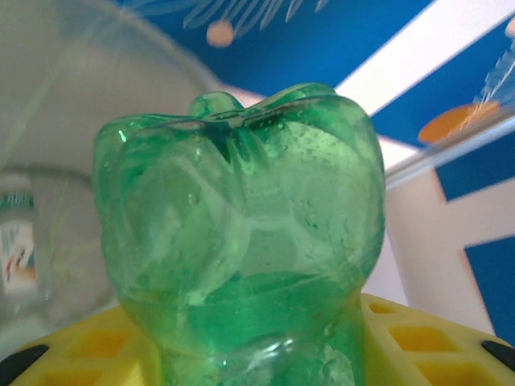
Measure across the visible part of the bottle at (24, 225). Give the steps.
Actual span ≈ 16.4 cm
Edge pixels: (24, 174), (24, 312)
Span in pixels = 312 - 174 = 138 px
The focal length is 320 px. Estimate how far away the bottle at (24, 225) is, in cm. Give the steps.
Distance from the camera = focal length × actual span / span in pixels = 320 × 16.4 / 138 = 38.0 cm
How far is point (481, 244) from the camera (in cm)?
69.4
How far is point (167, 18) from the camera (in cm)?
38.7
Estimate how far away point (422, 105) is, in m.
0.619
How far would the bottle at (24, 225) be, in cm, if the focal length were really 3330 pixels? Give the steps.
Distance from the camera = focal length × actual span / span in pixels = 3330 × 16.4 / 138 = 395.7 cm
